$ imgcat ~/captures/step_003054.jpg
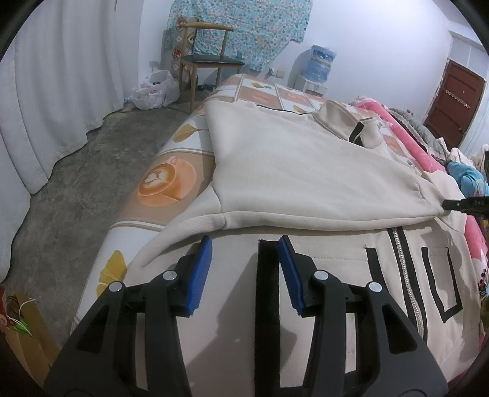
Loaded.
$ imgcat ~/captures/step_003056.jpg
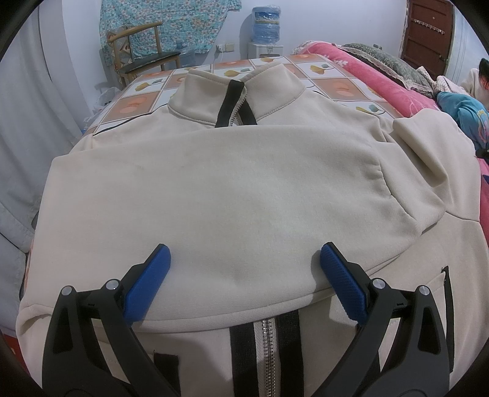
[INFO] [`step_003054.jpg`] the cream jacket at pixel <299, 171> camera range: 18 cm
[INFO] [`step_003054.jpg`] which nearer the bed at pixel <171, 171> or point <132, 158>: the bed at pixel <171, 171>
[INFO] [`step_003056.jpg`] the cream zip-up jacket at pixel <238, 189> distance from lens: 13 cm
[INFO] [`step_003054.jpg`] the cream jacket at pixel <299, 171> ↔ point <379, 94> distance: 241 cm
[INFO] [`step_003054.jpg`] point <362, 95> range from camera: 163 cm
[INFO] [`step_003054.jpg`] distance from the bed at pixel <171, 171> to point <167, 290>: 13 cm
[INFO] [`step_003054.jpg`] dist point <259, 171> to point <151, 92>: 148 cm
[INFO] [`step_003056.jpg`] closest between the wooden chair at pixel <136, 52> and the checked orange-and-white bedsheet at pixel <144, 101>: the checked orange-and-white bedsheet
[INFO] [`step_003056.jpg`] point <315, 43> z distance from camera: 47 cm
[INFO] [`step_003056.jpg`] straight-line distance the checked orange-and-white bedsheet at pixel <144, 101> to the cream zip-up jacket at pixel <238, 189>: 28 cm
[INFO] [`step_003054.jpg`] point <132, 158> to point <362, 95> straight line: 231 cm
